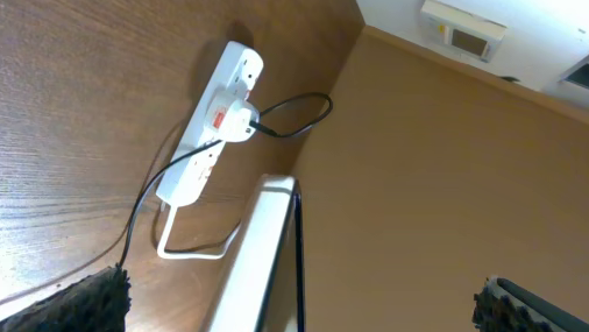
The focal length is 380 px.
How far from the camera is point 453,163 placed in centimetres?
72.3

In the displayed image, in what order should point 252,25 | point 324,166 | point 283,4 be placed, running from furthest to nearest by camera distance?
point 324,166 → point 283,4 → point 252,25

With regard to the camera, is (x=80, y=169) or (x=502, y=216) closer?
(x=80, y=169)

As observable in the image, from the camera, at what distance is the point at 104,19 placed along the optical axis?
29.0 cm

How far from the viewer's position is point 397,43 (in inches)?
30.54

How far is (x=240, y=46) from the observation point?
43.0 cm

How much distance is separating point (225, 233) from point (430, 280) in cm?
40.1

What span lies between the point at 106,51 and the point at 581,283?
0.791 meters

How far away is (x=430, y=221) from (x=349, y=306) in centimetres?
23.9

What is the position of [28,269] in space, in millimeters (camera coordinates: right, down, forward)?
(-239, 93, 349)

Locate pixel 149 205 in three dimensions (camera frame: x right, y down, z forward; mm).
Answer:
(-172, 47, 458)

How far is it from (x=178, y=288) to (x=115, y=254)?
0.224m

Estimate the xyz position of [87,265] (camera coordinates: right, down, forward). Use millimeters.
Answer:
(-222, 106, 416)

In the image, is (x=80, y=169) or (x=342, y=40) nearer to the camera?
(x=80, y=169)

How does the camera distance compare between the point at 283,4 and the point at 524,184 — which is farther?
the point at 524,184

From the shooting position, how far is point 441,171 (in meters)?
0.729

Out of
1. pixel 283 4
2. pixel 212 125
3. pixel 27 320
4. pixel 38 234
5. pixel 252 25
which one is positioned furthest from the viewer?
pixel 283 4

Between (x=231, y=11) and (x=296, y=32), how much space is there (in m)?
0.165

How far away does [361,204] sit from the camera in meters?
0.782

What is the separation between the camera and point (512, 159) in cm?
68.7

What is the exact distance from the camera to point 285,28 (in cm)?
52.3

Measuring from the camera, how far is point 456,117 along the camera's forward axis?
0.726 m

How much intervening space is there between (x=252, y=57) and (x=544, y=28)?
0.361 meters
